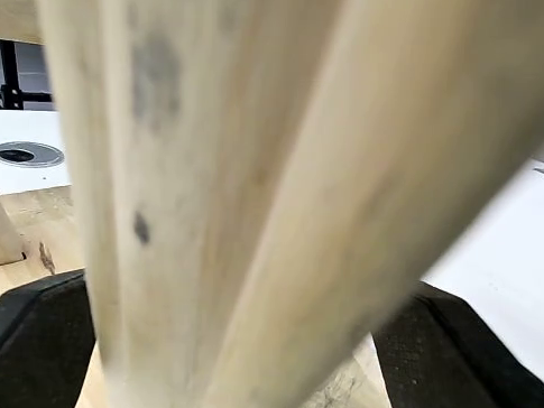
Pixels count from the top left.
Looking at this photo, what's the depth of the spot at pixel <3, 247>? Tell me briefly.
=> The depth is 15.4 centimetres.
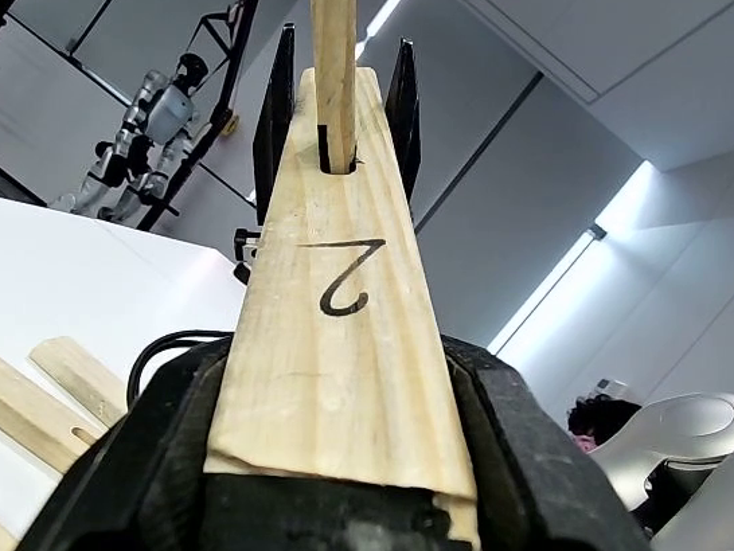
Looking at this photo, what's the depth of the spot at pixel <321, 66>? Tell me briefly.
=> The depth is 10.7 centimetres.
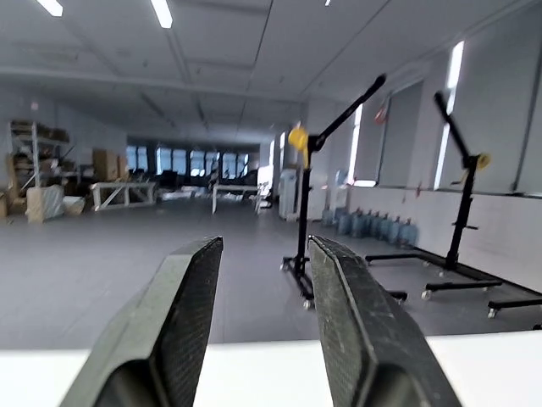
Looking at this photo, what's the depth of the spot at pixel <190, 285>? Tell me briefly.
=> The depth is 6.8 centimetres.
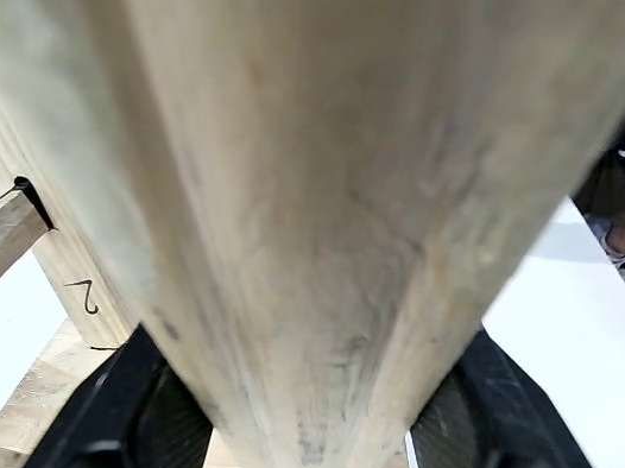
Looking at this photo, what's the depth of the spot at pixel <106, 14>? Tell me briefly.
=> The depth is 3.6 centimetres.
